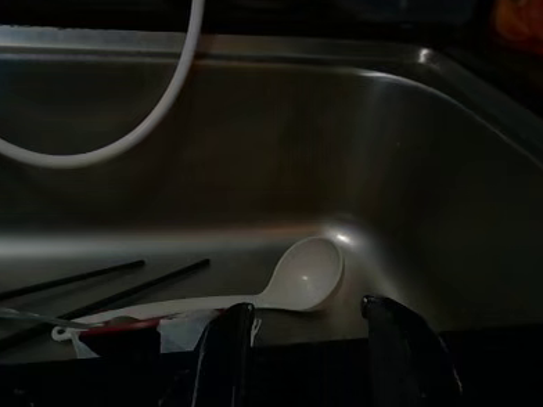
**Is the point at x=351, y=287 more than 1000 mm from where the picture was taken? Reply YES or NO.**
NO

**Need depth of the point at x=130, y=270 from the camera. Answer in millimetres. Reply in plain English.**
The distance from the camera to the point at x=130, y=270 is 520 mm.

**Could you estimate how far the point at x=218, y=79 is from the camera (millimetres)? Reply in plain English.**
Seen from the camera, the point at x=218, y=79 lies at a depth of 488 mm.

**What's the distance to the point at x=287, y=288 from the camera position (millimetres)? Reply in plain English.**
The photo places the point at x=287, y=288 at a depth of 500 mm.

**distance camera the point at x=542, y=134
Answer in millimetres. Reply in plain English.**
The point at x=542, y=134 has a depth from the camera of 393 mm.

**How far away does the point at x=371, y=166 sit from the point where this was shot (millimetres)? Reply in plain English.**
From where the picture was taken, the point at x=371, y=166 is about 536 mm away.

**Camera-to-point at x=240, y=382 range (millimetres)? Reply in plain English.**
The range from the camera to the point at x=240, y=382 is 78 mm.

